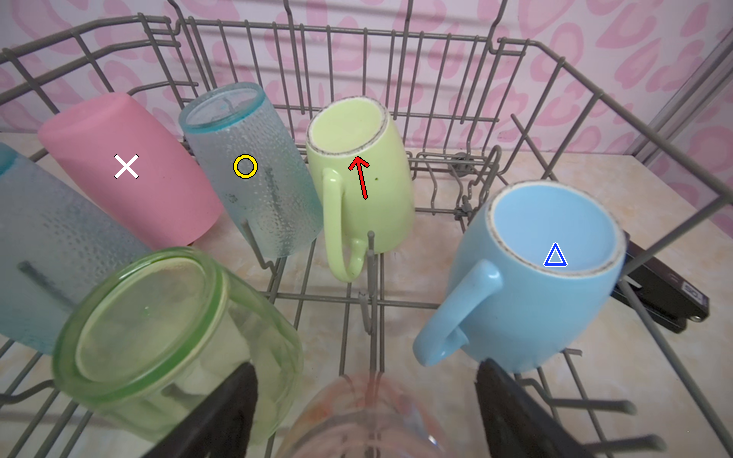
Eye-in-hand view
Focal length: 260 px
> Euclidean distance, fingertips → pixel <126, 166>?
20.6 centimeters
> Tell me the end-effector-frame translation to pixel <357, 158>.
Left 0.3 centimeters; up 5.3 centimeters; forward 10.0 centimeters
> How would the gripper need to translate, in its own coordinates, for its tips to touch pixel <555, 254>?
Right 8.6 centimeters; up 2.8 centimeters; forward 3.5 centimeters
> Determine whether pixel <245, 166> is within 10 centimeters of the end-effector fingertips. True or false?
False
